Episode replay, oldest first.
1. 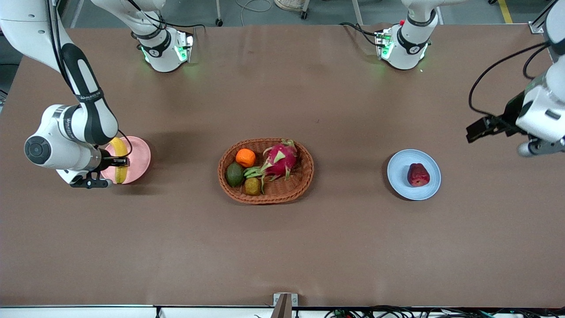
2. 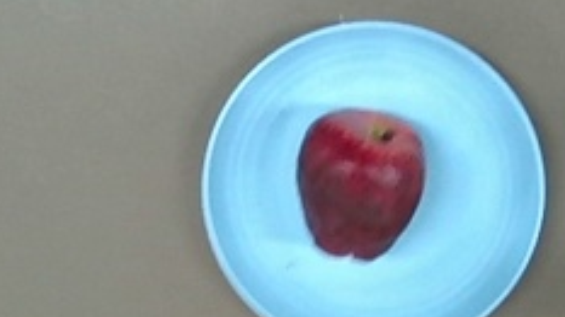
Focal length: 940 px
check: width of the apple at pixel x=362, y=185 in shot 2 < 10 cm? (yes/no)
Yes.
